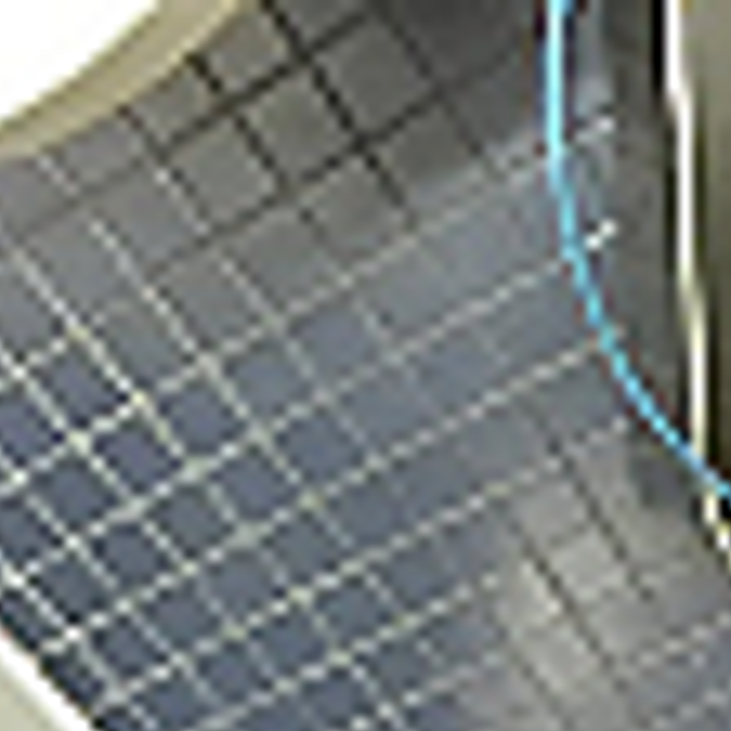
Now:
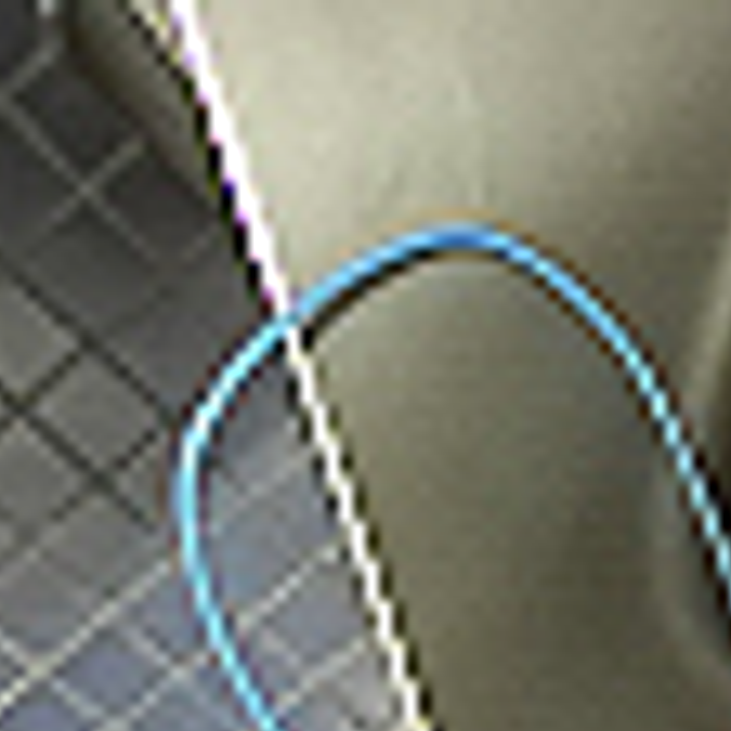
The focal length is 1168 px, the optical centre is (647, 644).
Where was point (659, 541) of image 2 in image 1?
out of view
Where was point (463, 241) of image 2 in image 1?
out of view
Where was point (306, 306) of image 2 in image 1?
out of view
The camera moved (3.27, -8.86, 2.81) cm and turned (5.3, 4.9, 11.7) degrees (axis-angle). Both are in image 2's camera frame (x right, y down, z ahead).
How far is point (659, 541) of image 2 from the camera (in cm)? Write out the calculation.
Match in image 1: out of view, so can't triangulate
Estimated depth ≈ 33.8 cm
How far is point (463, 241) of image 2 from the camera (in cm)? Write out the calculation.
Match in image 1: out of view, so can't triangulate
Estimated depth ≈ 30.2 cm
